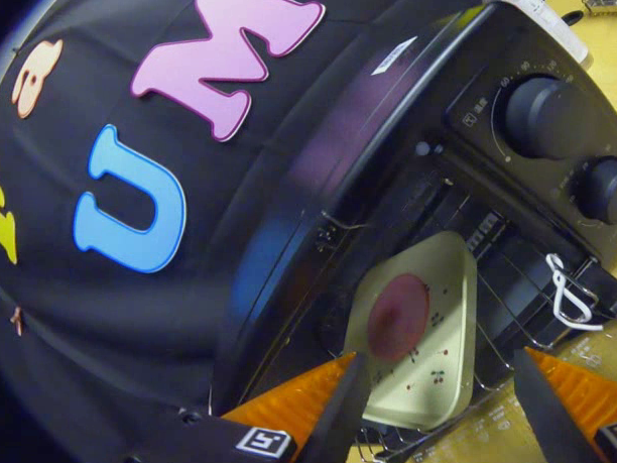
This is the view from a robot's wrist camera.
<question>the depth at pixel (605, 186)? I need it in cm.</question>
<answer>10.6 cm</answer>
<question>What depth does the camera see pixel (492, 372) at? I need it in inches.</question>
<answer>7.1 in</answer>
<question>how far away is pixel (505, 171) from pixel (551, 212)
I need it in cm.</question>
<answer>4.0 cm</answer>
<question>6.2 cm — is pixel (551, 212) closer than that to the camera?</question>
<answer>no</answer>
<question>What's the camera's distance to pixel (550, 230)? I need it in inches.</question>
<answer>5.2 in</answer>
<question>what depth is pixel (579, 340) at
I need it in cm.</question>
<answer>16.0 cm</answer>
